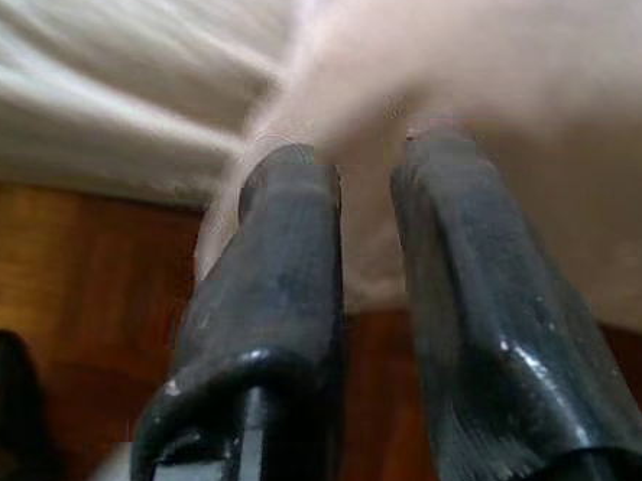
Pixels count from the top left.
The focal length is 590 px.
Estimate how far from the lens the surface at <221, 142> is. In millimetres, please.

292

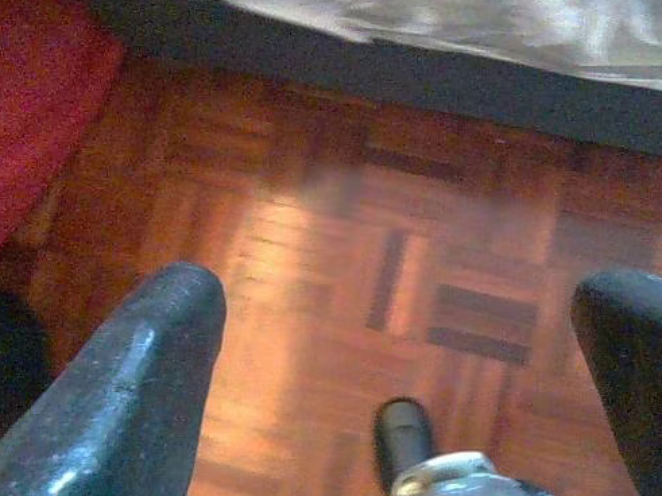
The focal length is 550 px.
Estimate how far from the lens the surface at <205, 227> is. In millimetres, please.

736

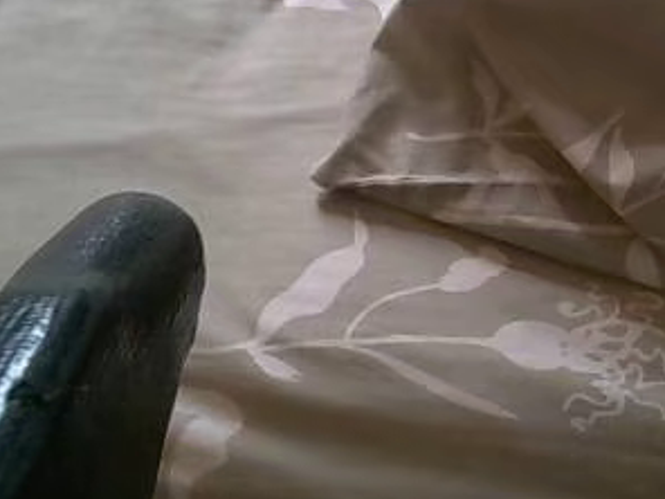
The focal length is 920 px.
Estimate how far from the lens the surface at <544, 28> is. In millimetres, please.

344

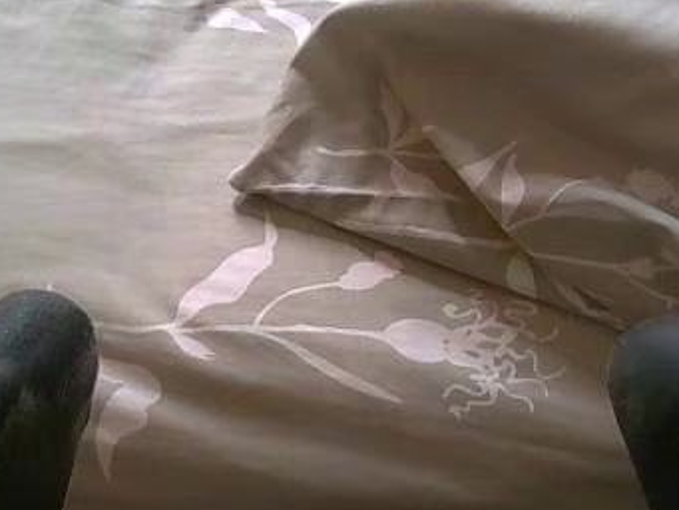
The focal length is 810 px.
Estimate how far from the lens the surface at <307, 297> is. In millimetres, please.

369

